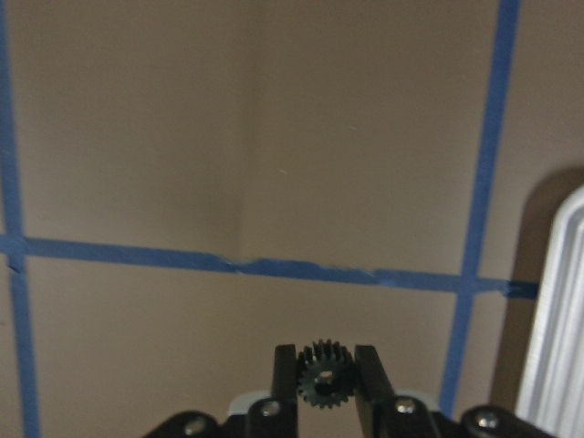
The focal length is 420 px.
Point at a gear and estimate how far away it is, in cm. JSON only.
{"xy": [325, 364], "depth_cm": 13.7}
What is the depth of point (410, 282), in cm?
23.1
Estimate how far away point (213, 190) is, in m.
0.22
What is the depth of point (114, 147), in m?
0.21
